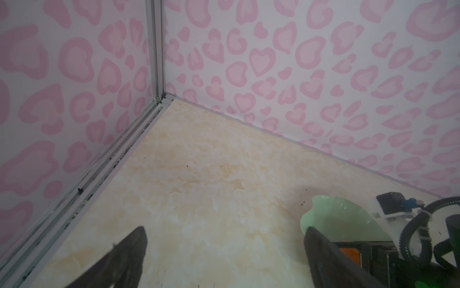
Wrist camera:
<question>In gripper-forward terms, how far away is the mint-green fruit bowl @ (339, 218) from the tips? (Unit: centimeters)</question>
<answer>About 20.0 cm</answer>
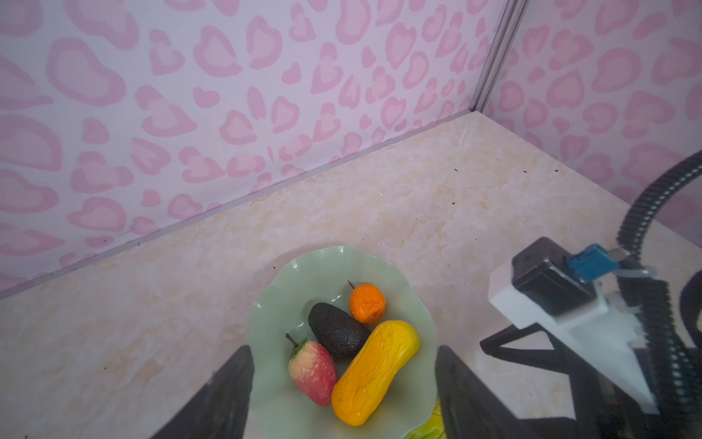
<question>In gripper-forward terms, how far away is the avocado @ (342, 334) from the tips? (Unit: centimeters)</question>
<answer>About 15.0 cm</answer>
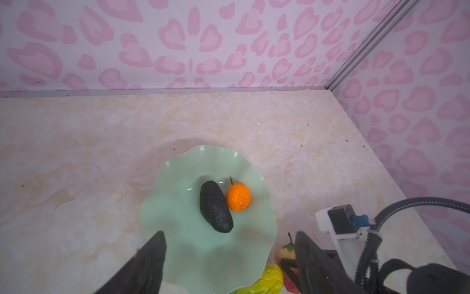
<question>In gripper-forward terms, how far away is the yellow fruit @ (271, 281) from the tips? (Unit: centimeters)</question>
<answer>About 8.4 cm</answer>
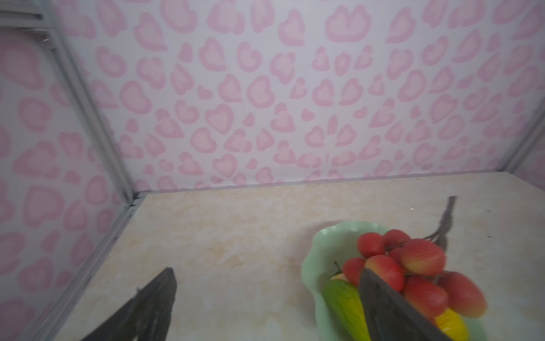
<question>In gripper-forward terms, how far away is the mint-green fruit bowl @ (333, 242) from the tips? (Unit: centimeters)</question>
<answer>About 19.6 cm</answer>
